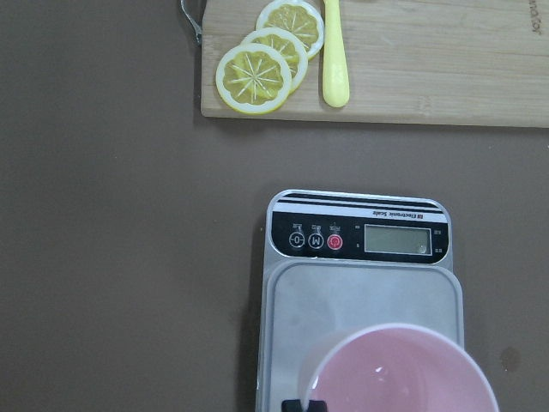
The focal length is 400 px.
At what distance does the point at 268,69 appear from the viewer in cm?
32.0

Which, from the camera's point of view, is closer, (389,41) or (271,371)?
(271,371)

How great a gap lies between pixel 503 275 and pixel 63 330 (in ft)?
1.159

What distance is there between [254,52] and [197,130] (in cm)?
7.7

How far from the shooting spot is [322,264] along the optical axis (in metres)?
0.288

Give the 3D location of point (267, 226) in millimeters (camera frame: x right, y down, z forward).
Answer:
(-6, 14, 304)

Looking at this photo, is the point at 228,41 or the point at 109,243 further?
the point at 228,41

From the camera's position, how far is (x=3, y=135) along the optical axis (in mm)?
305

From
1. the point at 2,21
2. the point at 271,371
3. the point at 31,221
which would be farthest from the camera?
the point at 2,21

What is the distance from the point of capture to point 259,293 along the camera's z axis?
0.310 meters

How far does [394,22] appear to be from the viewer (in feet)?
1.156

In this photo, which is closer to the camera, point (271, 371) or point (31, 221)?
point (271, 371)

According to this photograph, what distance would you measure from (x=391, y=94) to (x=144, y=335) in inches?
10.93

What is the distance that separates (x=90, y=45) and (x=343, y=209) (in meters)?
0.247

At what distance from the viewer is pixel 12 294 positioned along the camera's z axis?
28.7 cm

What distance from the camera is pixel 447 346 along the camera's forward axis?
0.200m

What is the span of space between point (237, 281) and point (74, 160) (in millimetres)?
158

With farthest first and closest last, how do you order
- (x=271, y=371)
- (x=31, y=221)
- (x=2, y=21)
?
(x=2, y=21) > (x=31, y=221) > (x=271, y=371)

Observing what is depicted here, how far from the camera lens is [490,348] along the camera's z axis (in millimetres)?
327

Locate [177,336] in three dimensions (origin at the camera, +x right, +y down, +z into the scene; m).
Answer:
(-0.073, 0.095, 0.297)

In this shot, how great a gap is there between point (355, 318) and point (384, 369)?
5.6 cm

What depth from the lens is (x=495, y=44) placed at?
36.1cm

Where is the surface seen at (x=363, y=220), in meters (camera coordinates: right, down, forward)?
(0.070, 0.009, 0.314)
